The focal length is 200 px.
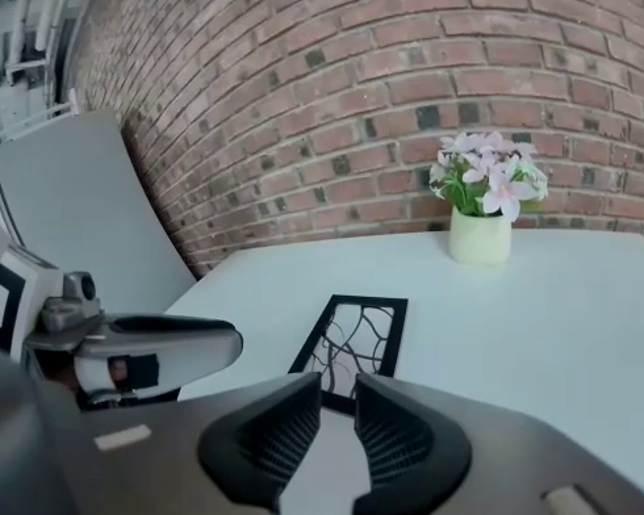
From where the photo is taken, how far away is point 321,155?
0.418m

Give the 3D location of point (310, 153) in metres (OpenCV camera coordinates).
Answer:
(-0.027, -0.234, 0.423)

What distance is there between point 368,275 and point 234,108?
0.509 metres

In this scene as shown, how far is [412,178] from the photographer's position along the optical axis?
0.368m

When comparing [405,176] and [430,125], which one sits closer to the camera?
[430,125]

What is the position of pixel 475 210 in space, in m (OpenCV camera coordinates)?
(0.213, -0.071, 0.232)

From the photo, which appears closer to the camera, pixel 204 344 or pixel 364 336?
pixel 204 344

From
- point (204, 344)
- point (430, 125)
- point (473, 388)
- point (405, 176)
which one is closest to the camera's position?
point (204, 344)

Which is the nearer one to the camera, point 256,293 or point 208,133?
point 256,293

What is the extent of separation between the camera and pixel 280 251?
540 mm

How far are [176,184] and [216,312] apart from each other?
573 millimetres

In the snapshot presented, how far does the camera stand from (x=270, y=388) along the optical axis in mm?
80

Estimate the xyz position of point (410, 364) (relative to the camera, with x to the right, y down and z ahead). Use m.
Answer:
(0.088, 0.107, 0.169)

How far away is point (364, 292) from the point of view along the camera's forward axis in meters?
0.290

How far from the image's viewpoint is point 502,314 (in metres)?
0.171

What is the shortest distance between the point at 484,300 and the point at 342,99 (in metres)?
0.423

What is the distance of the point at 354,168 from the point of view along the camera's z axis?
40.7cm

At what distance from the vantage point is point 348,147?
0.386 metres

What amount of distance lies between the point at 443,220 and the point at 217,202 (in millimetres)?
654

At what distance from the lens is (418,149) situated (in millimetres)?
334

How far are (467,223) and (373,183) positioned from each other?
0.714 feet

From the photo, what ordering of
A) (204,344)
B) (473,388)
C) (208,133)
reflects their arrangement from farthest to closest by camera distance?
(208,133) → (473,388) → (204,344)

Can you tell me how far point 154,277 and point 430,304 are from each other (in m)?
0.922
